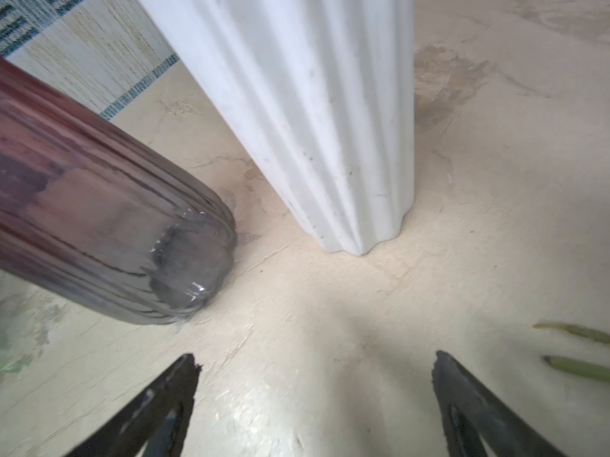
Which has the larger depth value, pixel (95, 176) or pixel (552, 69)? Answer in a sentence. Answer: Ranking pixel (95, 176) and pixel (552, 69) by depth, the farther comes out as pixel (552, 69).
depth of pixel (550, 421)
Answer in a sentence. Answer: Pixel (550, 421) sits 10.7cm from the camera.
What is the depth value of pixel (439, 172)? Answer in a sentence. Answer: In camera coordinates, pixel (439, 172) has a depth of 17.5cm.
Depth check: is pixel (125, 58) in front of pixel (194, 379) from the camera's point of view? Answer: No
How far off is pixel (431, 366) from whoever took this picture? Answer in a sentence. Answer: In camera coordinates, pixel (431, 366) has a depth of 13.0cm.
